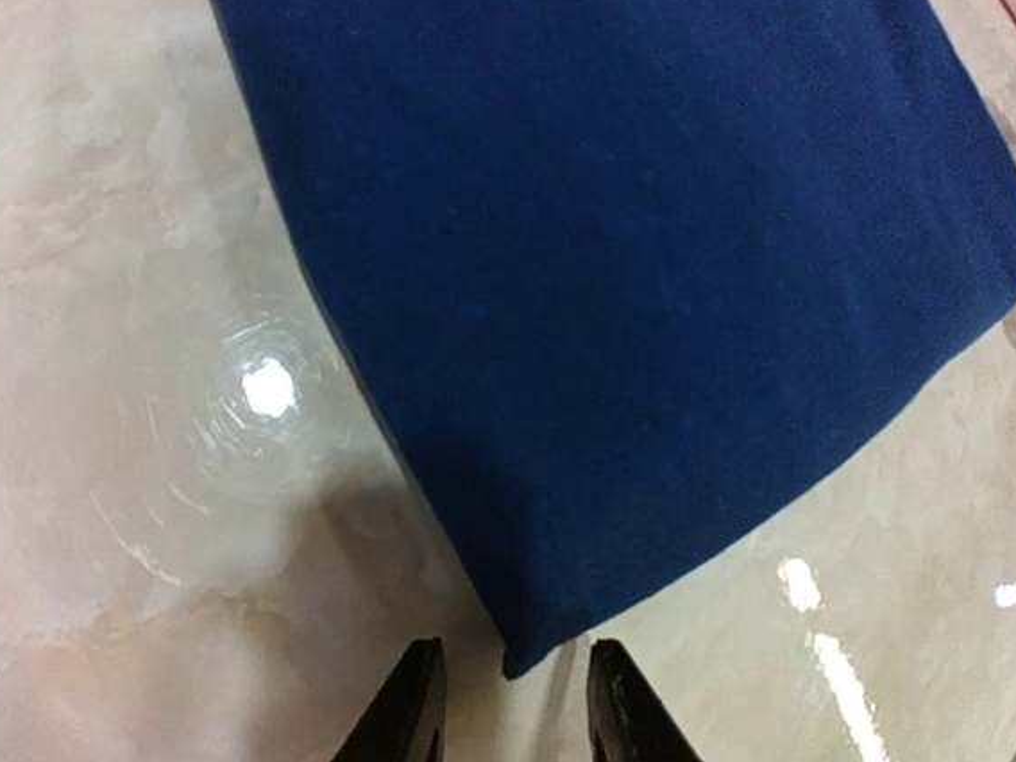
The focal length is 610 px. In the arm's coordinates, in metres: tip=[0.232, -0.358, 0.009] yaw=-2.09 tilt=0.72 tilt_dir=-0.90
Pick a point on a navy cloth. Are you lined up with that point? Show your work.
Navy cloth: pixel (651, 210)
Going straight down, the gripper lands at: (503, 658)
Error right in the image ≈ 0.031 m
Error up in the image ≈ 0.088 m
Image right, in the arm's axes = (cos(yaw), sin(yaw)) = (cos(-2.09), sin(-2.09)) = (-0.496, -0.868)
Image up, in the arm's axes = (-sin(yaw), cos(yaw)) = (0.868, -0.496)
Move = error right * image right + error up * image up = 0.031 * (-0.496, -0.868) + 0.088 * (0.868, -0.496) = (0.061, -0.071) m
Target = tip + move = (0.232, -0.358) + (0.061, -0.071) = (0.293, -0.429) m
Length of the move = sqrt(0.061^2 + (-0.071)^2) = 0.094 m
Lined up (within 0.02 m)? 0.094 >= 0.02, so no
